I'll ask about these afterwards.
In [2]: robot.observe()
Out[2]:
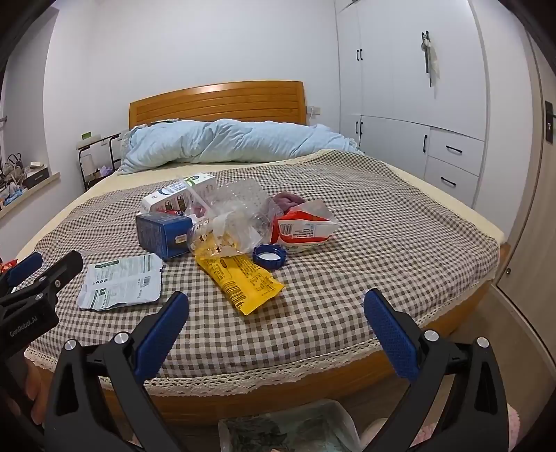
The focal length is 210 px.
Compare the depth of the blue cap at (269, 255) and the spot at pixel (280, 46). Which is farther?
the spot at pixel (280, 46)
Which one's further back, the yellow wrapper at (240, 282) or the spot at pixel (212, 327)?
the yellow wrapper at (240, 282)
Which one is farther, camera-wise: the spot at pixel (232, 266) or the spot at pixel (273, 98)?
the spot at pixel (273, 98)
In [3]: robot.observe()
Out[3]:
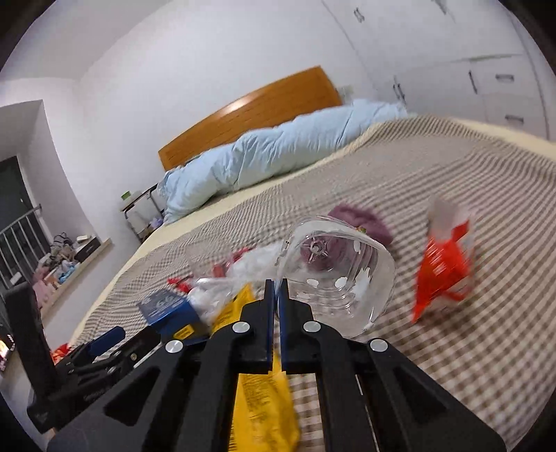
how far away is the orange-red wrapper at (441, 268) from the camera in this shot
12.1 centimetres
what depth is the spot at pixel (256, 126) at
173.0 centimetres
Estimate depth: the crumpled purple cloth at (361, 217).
26.9 centimetres
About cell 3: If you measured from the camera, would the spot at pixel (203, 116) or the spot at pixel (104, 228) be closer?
the spot at pixel (104, 228)
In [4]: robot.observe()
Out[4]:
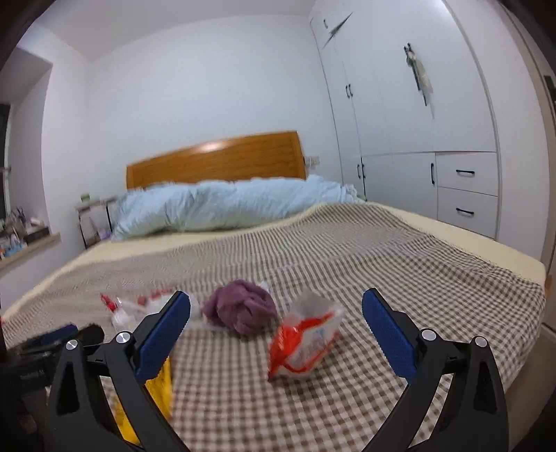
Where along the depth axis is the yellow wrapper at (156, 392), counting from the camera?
16.5 centimetres
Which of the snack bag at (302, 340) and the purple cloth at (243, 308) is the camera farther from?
the purple cloth
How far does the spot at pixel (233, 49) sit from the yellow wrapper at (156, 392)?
260.8 centimetres
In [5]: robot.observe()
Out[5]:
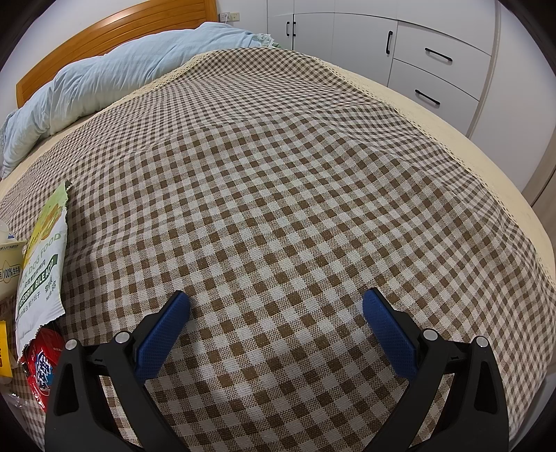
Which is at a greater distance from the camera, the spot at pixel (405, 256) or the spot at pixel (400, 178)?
the spot at pixel (400, 178)
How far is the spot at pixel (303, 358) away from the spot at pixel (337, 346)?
1.7 centimetres
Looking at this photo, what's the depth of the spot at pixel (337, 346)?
8.8 centimetres
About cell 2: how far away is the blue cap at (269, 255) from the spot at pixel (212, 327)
14.4 centimetres
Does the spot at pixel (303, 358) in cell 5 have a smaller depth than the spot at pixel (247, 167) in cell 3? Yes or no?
yes
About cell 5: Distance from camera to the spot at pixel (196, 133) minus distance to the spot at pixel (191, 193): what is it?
2.5 centimetres
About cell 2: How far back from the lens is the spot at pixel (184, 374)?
19.5 centimetres
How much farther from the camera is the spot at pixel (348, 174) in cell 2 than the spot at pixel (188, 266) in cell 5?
68.7 centimetres
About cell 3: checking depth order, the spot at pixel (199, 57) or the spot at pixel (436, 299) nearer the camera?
the spot at pixel (436, 299)
